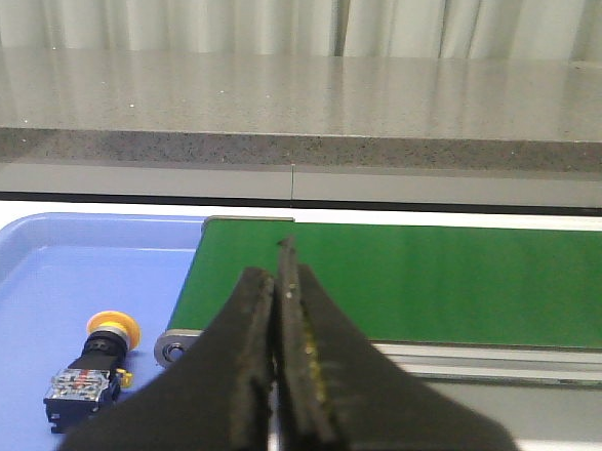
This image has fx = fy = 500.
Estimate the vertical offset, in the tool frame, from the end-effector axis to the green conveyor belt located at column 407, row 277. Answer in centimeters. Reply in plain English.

The gripper's vertical error to the green conveyor belt located at column 407, row 277, expressed in its own frame, is 11.7 cm down.

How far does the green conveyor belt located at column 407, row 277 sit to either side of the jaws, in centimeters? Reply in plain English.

The side-to-side move that centers the gripper on the green conveyor belt located at column 407, row 277 is 9.9 cm right.

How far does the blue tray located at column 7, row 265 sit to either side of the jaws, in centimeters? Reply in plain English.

The side-to-side move that centers the gripper on the blue tray located at column 7, row 265 is 24.0 cm left.

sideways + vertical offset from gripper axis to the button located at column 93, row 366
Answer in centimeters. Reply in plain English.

The alignment correction needed for the button located at column 93, row 366 in the end effector's frame is 11.3 cm left and 15.1 cm down.

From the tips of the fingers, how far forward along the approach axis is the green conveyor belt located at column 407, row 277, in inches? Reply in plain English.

The axial distance from the jaws to the green conveyor belt located at column 407, row 277 is 8.6 in.

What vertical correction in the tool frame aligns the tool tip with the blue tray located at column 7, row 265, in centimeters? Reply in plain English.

The TCP, moving up or down in the gripper's own frame to center on the blue tray located at column 7, row 265, needs to go 16.2 cm down.

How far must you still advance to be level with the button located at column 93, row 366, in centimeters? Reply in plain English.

Along where the gripper points, the separation between its tips and the button located at column 93, row 366 is 16.8 cm.

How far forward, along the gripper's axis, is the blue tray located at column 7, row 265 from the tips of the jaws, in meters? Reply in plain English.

The axial distance from the jaws to the blue tray located at column 7, row 265 is 0.318 m.

